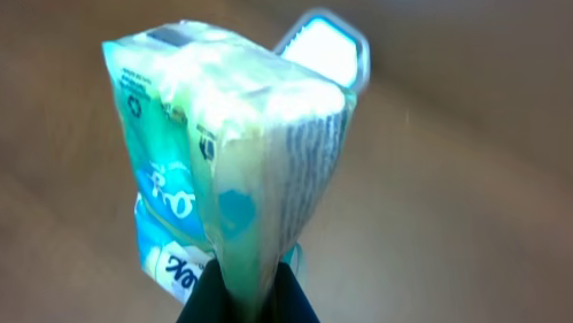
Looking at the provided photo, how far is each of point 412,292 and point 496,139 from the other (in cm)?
21.2

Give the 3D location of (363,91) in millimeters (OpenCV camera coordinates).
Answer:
(100, -93, 495)

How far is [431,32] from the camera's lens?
0.402 meters

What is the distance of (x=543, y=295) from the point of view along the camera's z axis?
0.416 metres

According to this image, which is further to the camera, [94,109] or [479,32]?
[94,109]

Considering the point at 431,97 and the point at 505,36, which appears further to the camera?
the point at 431,97

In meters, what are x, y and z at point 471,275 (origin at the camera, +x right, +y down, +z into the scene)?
(0.197, 0.121, 0.417)

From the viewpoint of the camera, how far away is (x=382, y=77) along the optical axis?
496 mm

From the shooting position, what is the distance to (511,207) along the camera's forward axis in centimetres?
45.2

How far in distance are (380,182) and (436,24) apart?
181 mm

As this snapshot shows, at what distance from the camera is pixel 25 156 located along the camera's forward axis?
0.415m

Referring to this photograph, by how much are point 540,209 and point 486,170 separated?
71 mm

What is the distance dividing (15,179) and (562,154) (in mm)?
612

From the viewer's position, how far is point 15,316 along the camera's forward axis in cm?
35.3

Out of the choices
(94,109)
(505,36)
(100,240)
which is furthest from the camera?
(94,109)

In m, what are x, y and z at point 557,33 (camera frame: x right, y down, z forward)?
(0.233, -0.110, 0.331)

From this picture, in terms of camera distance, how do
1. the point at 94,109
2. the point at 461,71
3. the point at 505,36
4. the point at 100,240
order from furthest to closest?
the point at 94,109
the point at 461,71
the point at 100,240
the point at 505,36

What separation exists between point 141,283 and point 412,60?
0.391m

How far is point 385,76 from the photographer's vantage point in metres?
0.491

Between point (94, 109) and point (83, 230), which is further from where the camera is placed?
point (94, 109)

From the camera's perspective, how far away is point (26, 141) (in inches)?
16.62

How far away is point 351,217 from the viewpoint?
42.7 cm

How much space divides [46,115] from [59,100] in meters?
0.025
